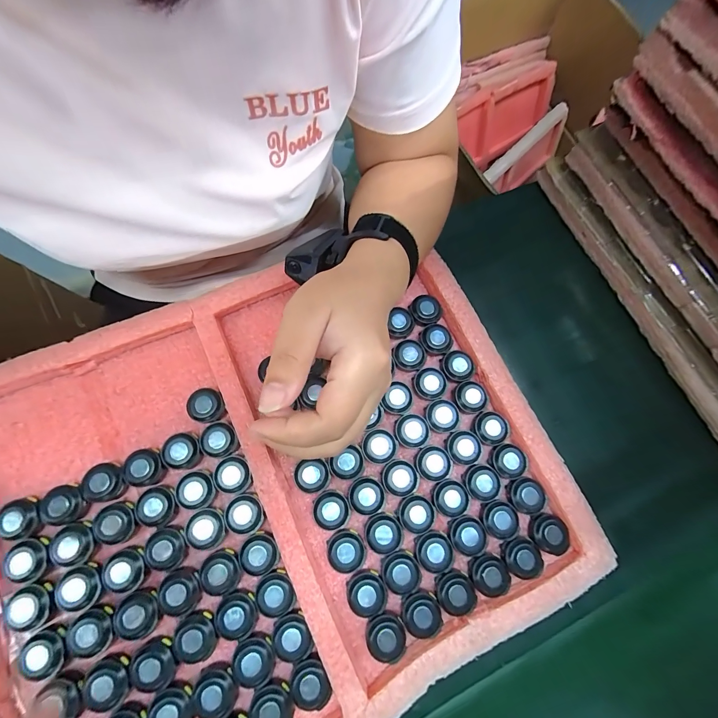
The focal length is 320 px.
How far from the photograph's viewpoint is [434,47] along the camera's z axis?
21.7cm

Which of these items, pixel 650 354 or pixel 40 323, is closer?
pixel 650 354

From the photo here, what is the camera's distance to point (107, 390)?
283 mm

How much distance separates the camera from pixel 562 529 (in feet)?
0.873

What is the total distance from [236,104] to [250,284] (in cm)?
13.7

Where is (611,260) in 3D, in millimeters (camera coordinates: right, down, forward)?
(271, -106, 347)

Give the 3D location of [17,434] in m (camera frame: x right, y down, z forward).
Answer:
(-0.283, 0.063, 0.268)

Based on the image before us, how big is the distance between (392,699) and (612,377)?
38.8 cm

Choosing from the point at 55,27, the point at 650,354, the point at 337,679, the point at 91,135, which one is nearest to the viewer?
the point at 55,27

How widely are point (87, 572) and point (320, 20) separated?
0.388 meters

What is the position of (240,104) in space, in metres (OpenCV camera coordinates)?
(-0.072, -0.155, 0.197)

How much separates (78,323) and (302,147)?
0.731 metres

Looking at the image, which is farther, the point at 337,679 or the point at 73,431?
the point at 73,431

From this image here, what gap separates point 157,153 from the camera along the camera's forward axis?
0.193m

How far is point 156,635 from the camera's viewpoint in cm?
23.8

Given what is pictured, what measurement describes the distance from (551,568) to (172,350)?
0.372m

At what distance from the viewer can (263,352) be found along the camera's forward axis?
299mm

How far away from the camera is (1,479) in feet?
0.852

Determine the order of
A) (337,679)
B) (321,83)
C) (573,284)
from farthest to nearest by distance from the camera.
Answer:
(573,284) > (337,679) > (321,83)

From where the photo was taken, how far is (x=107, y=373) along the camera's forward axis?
0.287 meters

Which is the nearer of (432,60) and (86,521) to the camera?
(432,60)

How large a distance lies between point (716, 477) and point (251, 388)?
1.556 ft

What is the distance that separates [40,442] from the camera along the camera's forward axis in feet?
0.880
